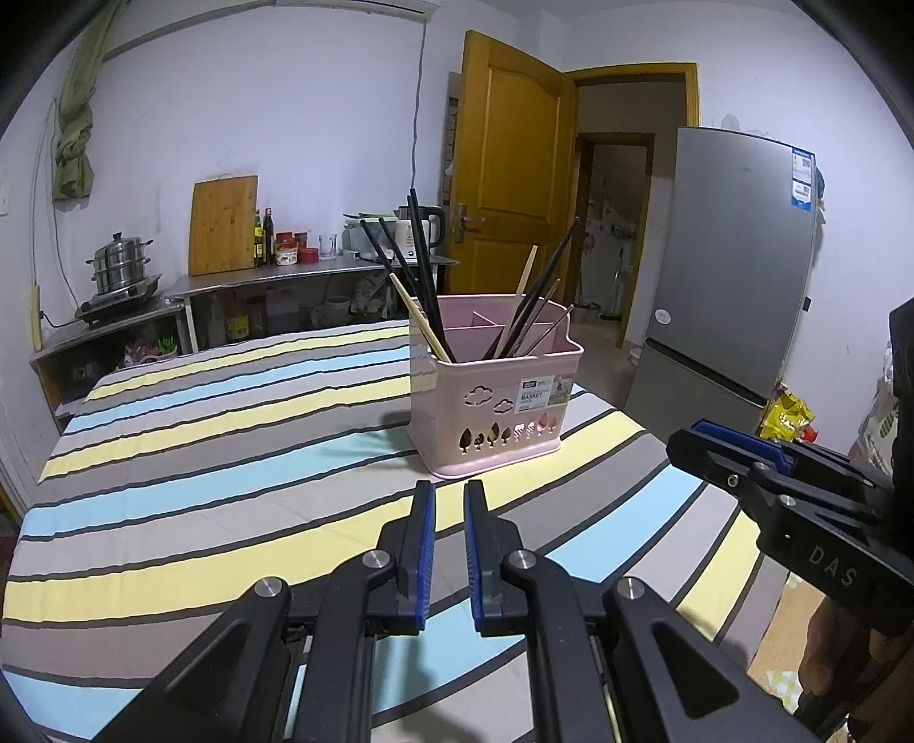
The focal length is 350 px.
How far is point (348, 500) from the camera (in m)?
0.27
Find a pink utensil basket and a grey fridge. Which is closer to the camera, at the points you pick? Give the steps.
Pink utensil basket: at (480, 416), depth ≈ 29.5 cm
Grey fridge: at (737, 256), depth ≈ 70.4 cm
Compare the depths: 29.5 < 70.4
Closer: pink utensil basket
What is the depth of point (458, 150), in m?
1.29
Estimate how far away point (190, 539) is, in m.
0.21
